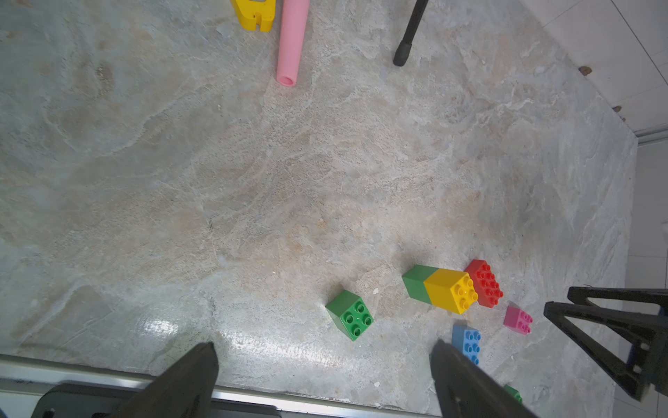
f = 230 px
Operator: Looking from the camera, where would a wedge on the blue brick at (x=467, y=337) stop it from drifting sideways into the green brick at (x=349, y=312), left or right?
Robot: left
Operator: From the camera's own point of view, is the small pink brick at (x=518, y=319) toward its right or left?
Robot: right
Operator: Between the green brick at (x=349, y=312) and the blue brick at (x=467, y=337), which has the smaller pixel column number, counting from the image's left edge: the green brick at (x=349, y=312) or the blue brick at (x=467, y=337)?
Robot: the green brick
